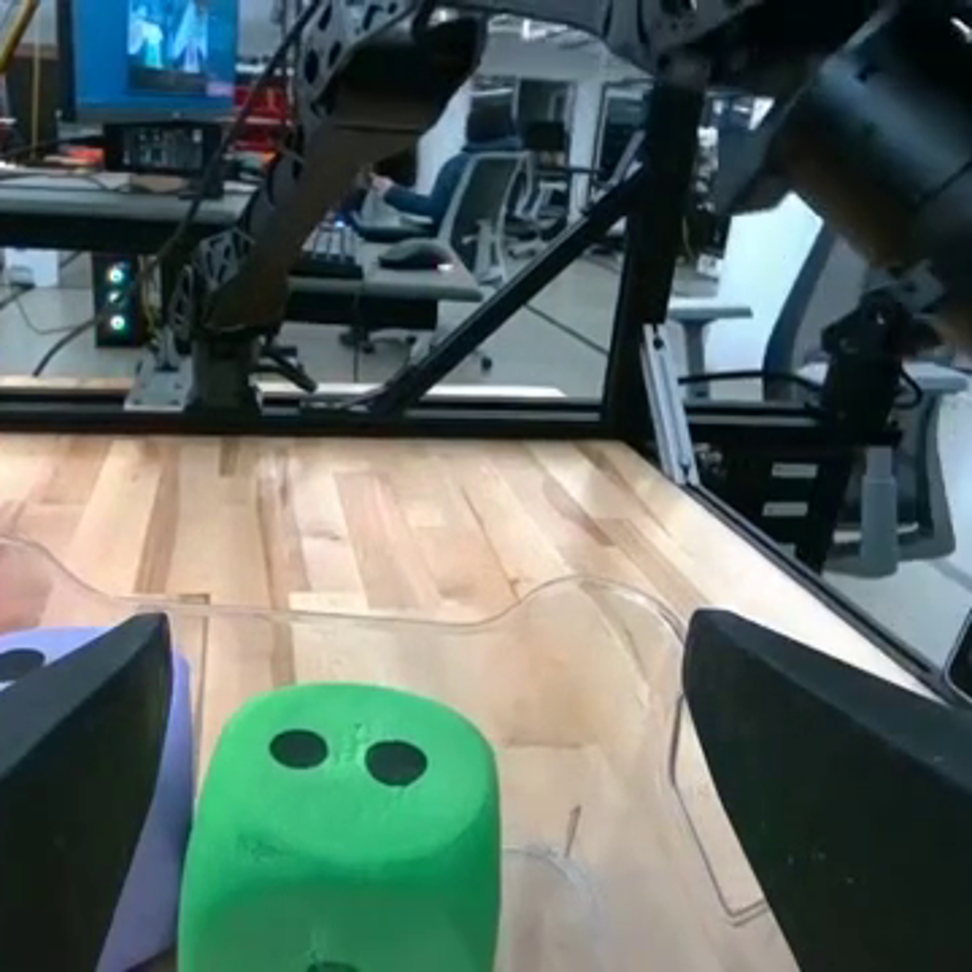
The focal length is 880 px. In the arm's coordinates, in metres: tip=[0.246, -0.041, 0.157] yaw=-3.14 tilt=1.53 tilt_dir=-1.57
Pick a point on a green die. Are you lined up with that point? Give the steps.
Green die: at (341, 873)
Spot straight below the gripper: below the picture
Error right in the picture ≈ -0.010 m
Error up in the picture ≈ 0.061 m
Picture right, in the arm's axes = (cos(yaw), sin(yaw)) = (cos(-3.14), sin(-3.14)) = (-1.000, -0.002)
Picture up, in the arm's axes = (-sin(yaw), cos(yaw)) = (0.002, -1.000)
Move = error right · picture right + error up · picture up = -0.010 · (-1.000, -0.002) + 0.061 · (0.002, -1.000) = (0.010, -0.061) m
Goal = tip + move = (0.246, -0.041) + (0.010, -0.061) = (0.256, -0.102) m
Length of the move = √(0.010² + (-0.061)²) = 0.062 m
Lined up (within 0.02 m)? 0.062 ≥ 0.02, so no
